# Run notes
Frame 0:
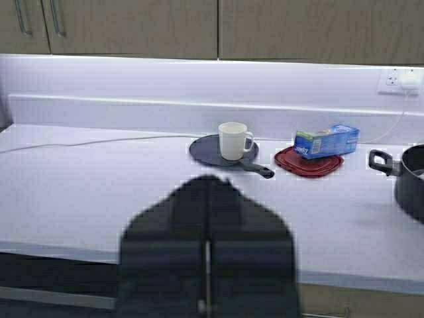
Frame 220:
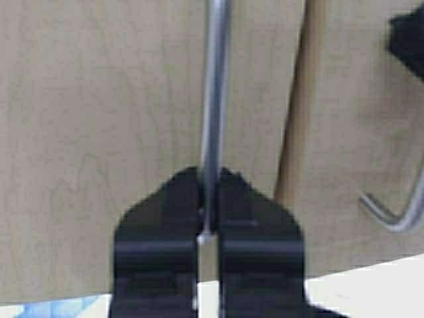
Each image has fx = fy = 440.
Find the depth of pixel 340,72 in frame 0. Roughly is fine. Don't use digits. Forty-six inches.
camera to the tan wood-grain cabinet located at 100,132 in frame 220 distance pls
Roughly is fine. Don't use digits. Eight inches.
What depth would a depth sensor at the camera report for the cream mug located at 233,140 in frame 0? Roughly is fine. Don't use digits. Forty-four inches.
